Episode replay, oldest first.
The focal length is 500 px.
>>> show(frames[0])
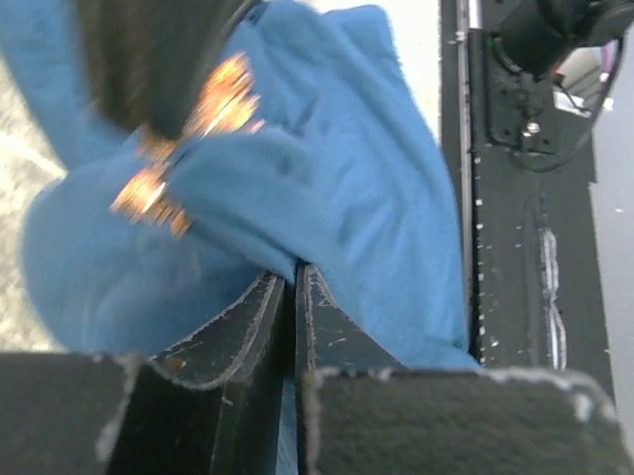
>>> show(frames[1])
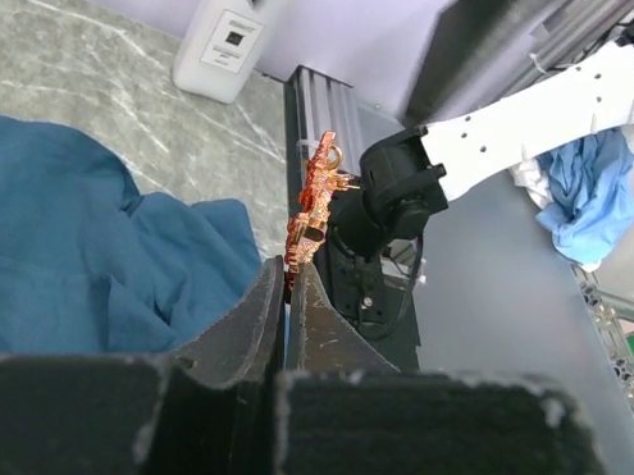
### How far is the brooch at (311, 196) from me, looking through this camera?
142 millimetres.

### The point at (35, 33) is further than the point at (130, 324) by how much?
139 millimetres.

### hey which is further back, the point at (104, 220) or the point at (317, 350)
The point at (104, 220).

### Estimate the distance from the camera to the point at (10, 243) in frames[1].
371 millimetres.

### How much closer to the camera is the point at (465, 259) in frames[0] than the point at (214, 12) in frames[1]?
89 millimetres.

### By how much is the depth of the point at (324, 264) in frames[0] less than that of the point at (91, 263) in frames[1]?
239 millimetres.

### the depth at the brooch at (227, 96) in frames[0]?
123 millimetres.

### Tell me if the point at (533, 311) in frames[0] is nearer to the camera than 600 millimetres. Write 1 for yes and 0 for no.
1

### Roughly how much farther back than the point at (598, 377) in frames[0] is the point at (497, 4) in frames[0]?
68 millimetres.

